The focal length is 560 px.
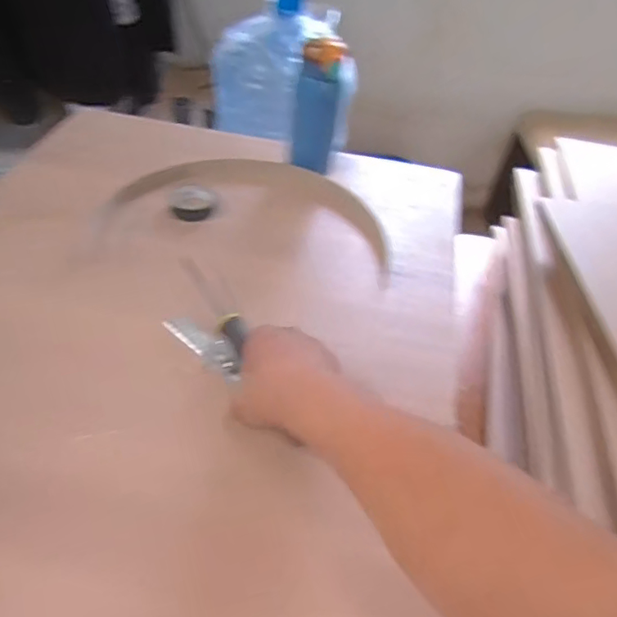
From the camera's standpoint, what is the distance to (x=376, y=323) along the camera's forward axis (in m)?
0.614

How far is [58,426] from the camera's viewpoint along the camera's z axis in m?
0.494

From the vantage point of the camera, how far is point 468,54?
1.791m

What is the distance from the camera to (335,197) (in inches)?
28.58

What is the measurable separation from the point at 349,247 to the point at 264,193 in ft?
0.463

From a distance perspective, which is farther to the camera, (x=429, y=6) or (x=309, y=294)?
(x=429, y=6)

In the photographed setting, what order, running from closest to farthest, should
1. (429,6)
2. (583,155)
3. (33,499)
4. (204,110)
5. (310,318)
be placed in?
(33,499), (310,318), (583,155), (204,110), (429,6)

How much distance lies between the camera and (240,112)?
3.467ft

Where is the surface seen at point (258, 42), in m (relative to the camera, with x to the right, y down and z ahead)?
(-0.087, -0.469, 0.993)

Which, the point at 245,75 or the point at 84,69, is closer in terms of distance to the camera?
the point at 245,75

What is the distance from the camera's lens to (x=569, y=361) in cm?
71.8

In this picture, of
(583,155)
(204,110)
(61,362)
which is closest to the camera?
(61,362)

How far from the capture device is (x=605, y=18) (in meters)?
1.664

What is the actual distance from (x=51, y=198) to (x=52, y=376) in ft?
0.818

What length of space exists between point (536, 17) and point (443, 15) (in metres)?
0.275

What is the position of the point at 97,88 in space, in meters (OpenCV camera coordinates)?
(-0.437, -0.456, 1.166)

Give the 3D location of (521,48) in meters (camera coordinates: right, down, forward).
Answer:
(0.669, -0.816, 1.764)

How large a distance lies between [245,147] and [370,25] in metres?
1.154

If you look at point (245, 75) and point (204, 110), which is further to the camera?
point (204, 110)

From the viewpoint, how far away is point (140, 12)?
1.106 m

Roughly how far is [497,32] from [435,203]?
1.299 meters

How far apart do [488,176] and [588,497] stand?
5.506 feet

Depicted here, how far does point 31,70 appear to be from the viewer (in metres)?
1.086
